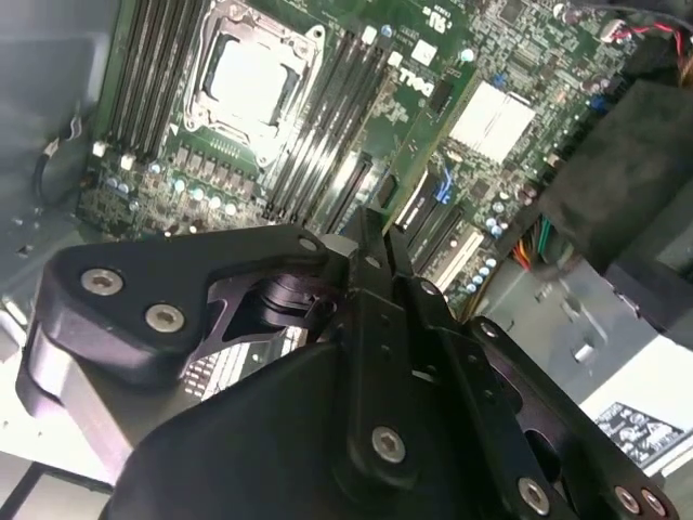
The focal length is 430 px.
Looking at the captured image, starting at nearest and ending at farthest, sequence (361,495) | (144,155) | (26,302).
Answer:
(361,495)
(26,302)
(144,155)

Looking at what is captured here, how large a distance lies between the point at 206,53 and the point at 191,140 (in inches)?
2.42

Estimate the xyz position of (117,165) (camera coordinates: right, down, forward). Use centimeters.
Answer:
(-17.2, -6.9, 32.2)

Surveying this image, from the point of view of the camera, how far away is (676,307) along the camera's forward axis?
7.89 inches

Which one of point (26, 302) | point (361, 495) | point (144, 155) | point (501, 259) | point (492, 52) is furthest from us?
point (501, 259)

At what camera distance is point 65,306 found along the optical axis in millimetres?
68

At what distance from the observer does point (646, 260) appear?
208 millimetres

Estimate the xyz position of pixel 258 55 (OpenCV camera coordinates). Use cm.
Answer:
(-5.6, -13.0, 27.7)

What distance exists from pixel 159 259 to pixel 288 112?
23.4 centimetres

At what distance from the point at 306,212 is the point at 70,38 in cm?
18.3

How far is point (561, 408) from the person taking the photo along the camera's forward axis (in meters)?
0.101

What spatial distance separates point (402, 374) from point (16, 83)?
249 millimetres

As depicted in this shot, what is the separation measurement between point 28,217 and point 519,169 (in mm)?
340

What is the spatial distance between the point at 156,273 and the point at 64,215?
28.8 centimetres

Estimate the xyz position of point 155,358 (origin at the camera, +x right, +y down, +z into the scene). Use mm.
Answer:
(-30, 16, 68)

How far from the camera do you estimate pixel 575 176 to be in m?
0.273

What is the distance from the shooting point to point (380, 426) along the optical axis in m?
0.068

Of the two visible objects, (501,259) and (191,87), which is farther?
(501,259)

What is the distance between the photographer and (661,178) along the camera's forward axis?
215mm

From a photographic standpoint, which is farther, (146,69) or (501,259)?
(501,259)

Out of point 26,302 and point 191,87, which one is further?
point 191,87

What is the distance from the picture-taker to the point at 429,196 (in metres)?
0.323

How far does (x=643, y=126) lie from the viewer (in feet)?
0.786
